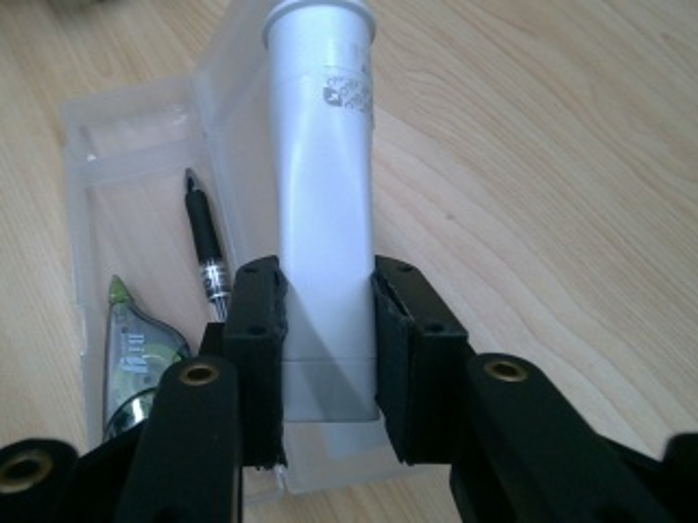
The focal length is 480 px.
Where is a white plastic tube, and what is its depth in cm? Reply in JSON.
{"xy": [319, 31], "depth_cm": 10.6}
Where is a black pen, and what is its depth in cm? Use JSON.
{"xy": [212, 266], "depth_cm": 22.0}
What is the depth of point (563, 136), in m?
0.25
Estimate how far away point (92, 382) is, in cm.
21.2
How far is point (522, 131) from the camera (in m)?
0.26
